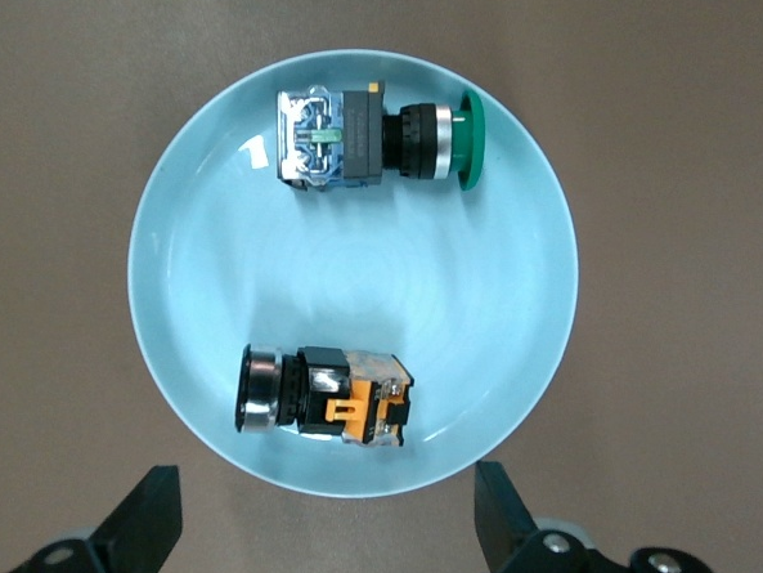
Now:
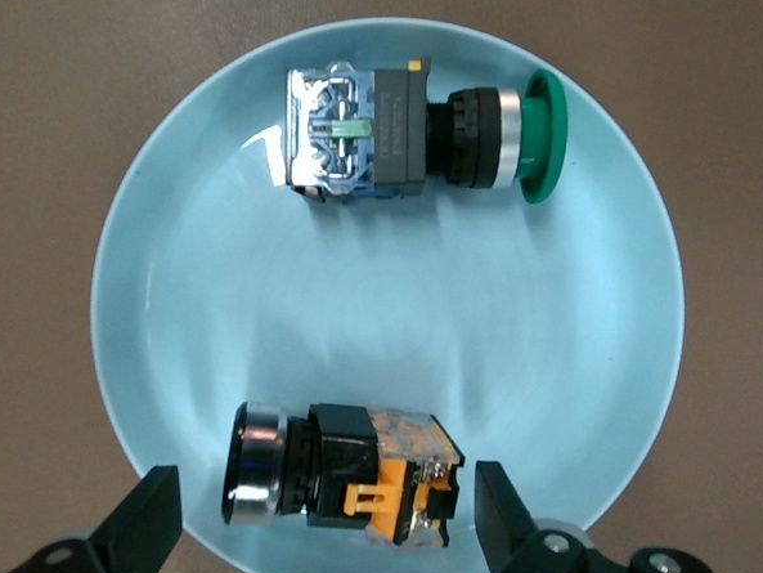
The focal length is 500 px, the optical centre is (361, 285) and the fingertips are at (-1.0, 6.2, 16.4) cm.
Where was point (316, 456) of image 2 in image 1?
[304, 381]
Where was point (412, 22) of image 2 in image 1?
[371, 53]
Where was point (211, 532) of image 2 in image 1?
[226, 445]
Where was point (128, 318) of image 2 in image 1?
[155, 284]
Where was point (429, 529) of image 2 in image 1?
[389, 434]
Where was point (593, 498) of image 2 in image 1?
[514, 413]
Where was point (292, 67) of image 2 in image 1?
[281, 88]
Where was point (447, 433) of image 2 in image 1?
[403, 366]
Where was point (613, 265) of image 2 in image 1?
[528, 236]
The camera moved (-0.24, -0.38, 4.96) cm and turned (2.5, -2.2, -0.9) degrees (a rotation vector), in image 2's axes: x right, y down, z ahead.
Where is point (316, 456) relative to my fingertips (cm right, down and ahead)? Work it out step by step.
Match in image 1: (304, 381)
Lens distortion: small
Without the rotation = (304, 381) rotated by (-2.5, 2.2, 0.9) degrees = (321, 403)
Parallax in y = 403 − 456 = -53 px
Pixels from centre = 403 − 285 = 118 px
Depth = (focal length × move down − pixels from centre × move ahead) / parallax = (500 × (-0.38) − 118 × 4.96) / (-53) = (-190 − 585.28) / (-53) = -775.28 / (-53) = 14.6 cm
Right of the camera = (x − centre x) × depth / focal length = (316 − 361) × 14.6 / 500 = -1.3 cm
Down from the camera = (y − centre y) × depth / focal length = (456 − 285) × 14.6 / 500 = 5.0 cm
Offset = (right, down, depth) − fingertips = (-1.3, 5.0, 14.6) − (-1.0, 6.2, 16.4) = (-0.3, -1.2, -1.8) cm
Between the fingers? maybe
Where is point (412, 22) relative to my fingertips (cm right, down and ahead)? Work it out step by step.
Match in image 1: (371, 53)
Lens distortion: small
Without the rotation = (371, 53) rotated by (-2.5, 2.2, 0.9) degrees = (393, 79)
Parallax in y = 79 − 22 = 57 px
Pixels from centre = 79 − 285 = -206 px
Depth = (focal length × move down − pixels from centre × move ahead) / parallax = (500 × (-0.38) − (-206) × 4.96) / 57 = (-190 − (-1021.76)) / 57 = 831.76 / 57 = 14.6 cm
Right of the camera = (x − centre x) × depth / focal length = (412 − 361) × 14.6 / 500 = 1.5 cm
Down from the camera = (y − centre y) × depth / focal length = (22 − 285) × 14.6 / 500 = -7.7 cm
Offset = (right, down, depth) − fingertips = (1.5, -7.7, 14.6) − (-1.0, 6.2, 16.4) = (2.5, -13.9, -1.8) cm
Between the fingers? no
